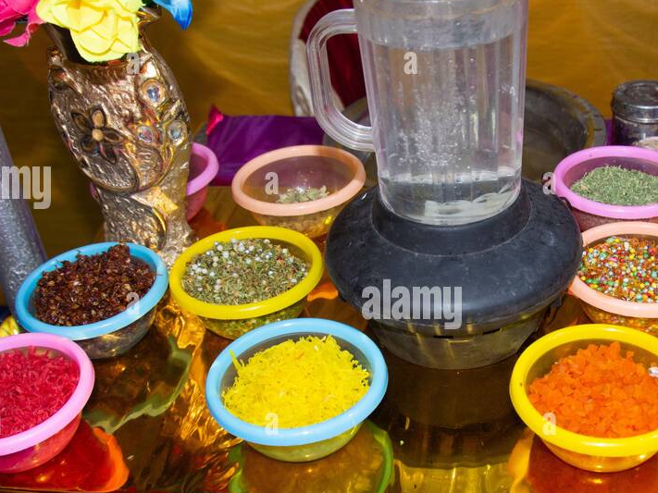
How much is the width of the decorative golden vase, in inches? Return JSON.
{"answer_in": 3.4}
What's the biggest dimension of the metal bowl at [543, 129], in inches? Return JSON.
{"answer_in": 9.8}
From where this photo was taken, how far away is the glass pitcher, in inches? Return JSON.
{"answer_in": 24.6}
